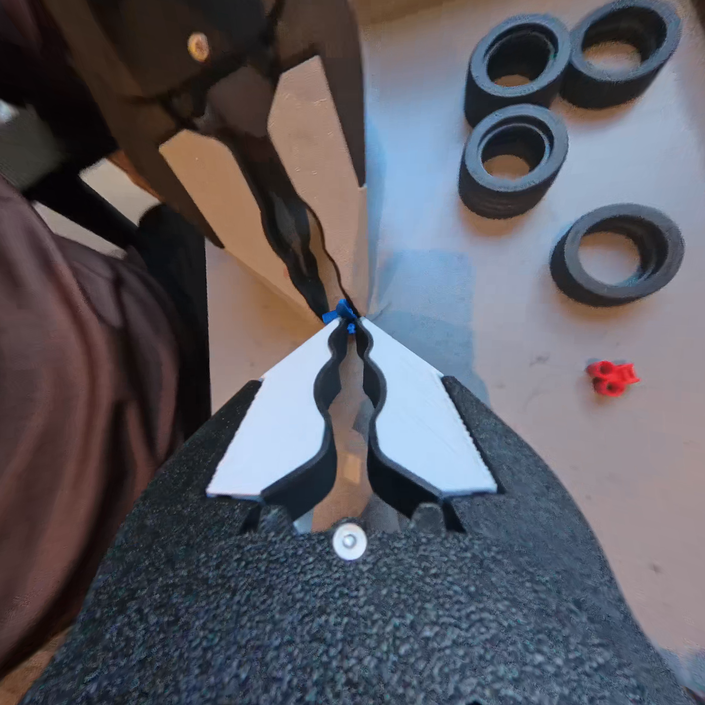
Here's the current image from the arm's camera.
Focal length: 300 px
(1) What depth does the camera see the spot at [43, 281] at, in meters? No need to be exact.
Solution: 0.20
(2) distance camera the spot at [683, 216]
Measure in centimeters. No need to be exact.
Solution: 13
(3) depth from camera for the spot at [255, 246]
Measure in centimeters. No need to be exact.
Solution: 13
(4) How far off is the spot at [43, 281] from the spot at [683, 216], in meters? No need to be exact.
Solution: 0.37
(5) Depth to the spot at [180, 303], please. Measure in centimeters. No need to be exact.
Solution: 31
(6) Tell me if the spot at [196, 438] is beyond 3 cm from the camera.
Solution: yes
